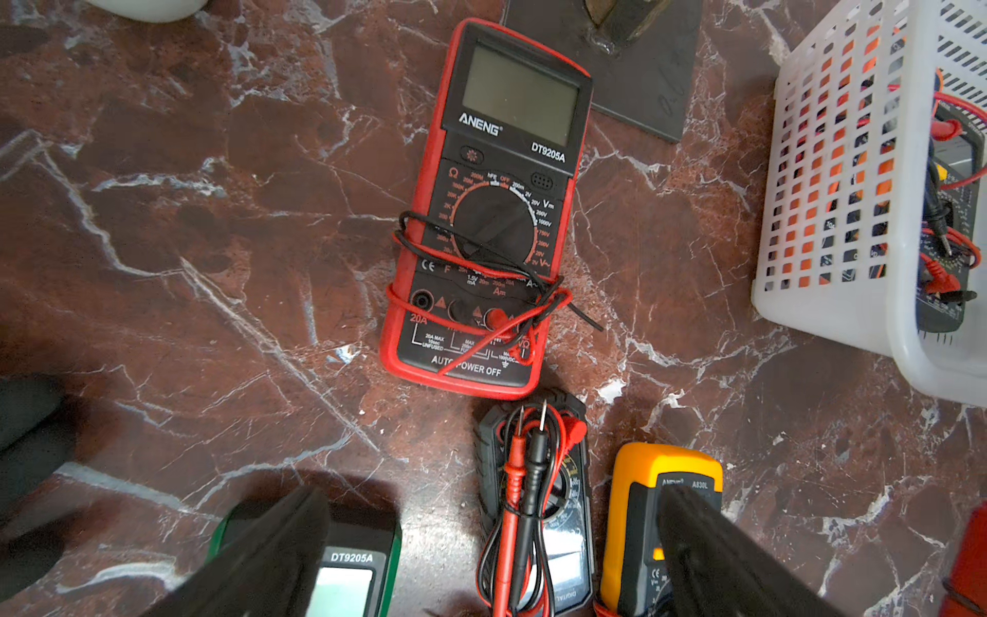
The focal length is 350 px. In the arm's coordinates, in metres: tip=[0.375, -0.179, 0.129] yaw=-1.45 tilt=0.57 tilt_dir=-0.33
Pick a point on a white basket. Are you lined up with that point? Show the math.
White basket: at (885, 41)
Going straight down, the gripper lands at: (439, 404)
Error right in the image ~ 0.237 m
Error up in the image ~ 0.192 m
Image right, in the arm's axes = (cos(yaw), sin(yaw)) = (cos(-1.45), sin(-1.45)) = (0.121, -0.993)
Image up, in the arm's axes = (-sin(yaw), cos(yaw)) = (0.993, 0.121)
Move = error right * image right + error up * image up = 0.237 * (0.121, -0.993) + 0.192 * (0.993, 0.121) = (0.219, -0.212) m
New position = tip + move = (0.375, -0.179) + (0.219, -0.212) = (0.594, -0.391) m
Length of the move = sqrt(0.219**2 + (-0.212)**2) = 0.305 m
Lined up (within 0.02 m)? 0.305 >= 0.02, so no
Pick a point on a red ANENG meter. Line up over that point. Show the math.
Red ANENG meter: at (474, 294)
Going straight down, the gripper lands at: (439, 404)
Error right in the image ~ 0.013 m
Error up in the image ~ 0.060 m
Image right, in the arm's axes = (cos(yaw), sin(yaw)) = (cos(-1.45), sin(-1.45)) = (0.121, -0.993)
Image up, in the arm's axes = (-sin(yaw), cos(yaw)) = (0.993, 0.121)
Move = error right * image right + error up * image up = 0.013 * (0.121, -0.993) + 0.060 * (0.993, 0.121) = (0.061, -0.006) m
New position = tip + move = (0.375, -0.179) + (0.061, -0.006) = (0.436, -0.185) m
Length of the move = sqrt(0.061**2 + (-0.006)**2) = 0.061 m
Lined up before moving (within 0.02 m)? 0.061 >= 0.02, so no
